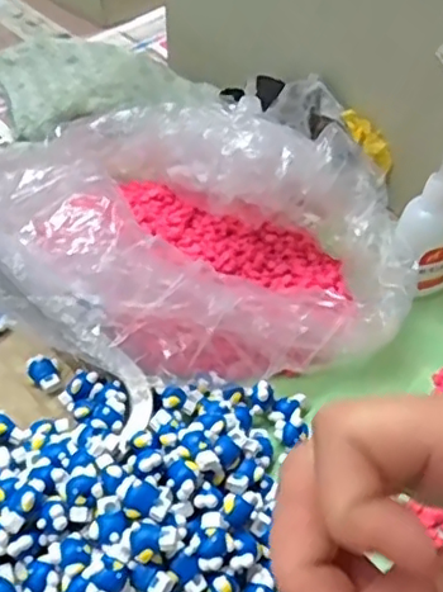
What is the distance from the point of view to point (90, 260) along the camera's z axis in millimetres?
334

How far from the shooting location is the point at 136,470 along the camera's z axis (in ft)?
1.005

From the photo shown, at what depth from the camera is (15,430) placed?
347 millimetres

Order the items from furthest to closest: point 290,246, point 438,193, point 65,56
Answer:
1. point 65,56
2. point 290,246
3. point 438,193

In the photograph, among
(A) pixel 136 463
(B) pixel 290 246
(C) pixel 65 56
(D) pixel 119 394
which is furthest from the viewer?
(C) pixel 65 56

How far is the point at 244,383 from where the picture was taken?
369 millimetres

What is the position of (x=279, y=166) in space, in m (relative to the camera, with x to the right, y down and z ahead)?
(0.031, -0.070, 0.381)

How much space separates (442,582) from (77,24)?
0.611 m

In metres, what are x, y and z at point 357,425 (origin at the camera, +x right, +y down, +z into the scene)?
(0.032, 0.030, 0.164)

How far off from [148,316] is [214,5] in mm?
303

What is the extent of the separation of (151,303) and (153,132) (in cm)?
15.1

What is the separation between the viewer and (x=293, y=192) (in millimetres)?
390

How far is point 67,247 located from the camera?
0.335 meters

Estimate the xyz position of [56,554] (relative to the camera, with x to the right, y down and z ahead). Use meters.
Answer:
(-0.067, 0.105, 0.290)

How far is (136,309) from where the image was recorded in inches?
13.82

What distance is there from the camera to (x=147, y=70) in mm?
549

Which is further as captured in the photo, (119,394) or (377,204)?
(377,204)

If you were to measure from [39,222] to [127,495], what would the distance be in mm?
134

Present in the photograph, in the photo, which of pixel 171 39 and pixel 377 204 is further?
pixel 171 39

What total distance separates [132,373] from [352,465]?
211 mm

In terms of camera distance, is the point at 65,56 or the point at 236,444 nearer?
the point at 236,444

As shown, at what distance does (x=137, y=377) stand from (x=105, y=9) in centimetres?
41.3

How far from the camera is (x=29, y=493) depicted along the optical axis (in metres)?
0.294
